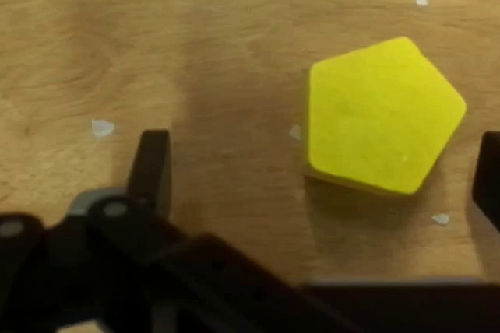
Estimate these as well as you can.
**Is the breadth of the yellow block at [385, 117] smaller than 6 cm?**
yes

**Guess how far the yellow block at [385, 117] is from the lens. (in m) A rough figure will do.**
Depth: 0.14 m.

